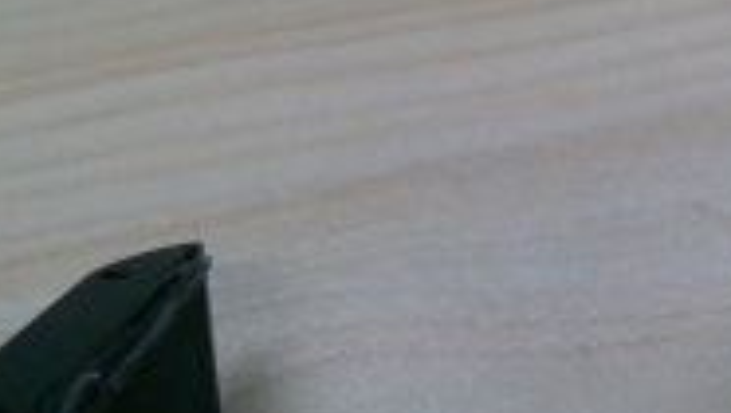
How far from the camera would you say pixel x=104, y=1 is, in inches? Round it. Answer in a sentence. Pixel x=104, y=1 is at a depth of 6 inches.
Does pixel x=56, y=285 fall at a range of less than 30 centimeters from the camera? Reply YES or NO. YES
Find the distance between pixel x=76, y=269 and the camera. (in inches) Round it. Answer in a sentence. From the viewpoint of this photo, pixel x=76, y=269 is 5 inches away.
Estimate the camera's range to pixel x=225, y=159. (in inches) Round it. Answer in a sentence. The camera is separated from pixel x=225, y=159 by 5 inches.
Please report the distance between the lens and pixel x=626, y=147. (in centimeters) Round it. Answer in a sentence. Seen from the camera, pixel x=626, y=147 lies at a depth of 13 centimeters.
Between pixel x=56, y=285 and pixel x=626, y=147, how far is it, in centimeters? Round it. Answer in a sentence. distance from pixel x=626, y=147 to pixel x=56, y=285 is roughly 9 centimeters
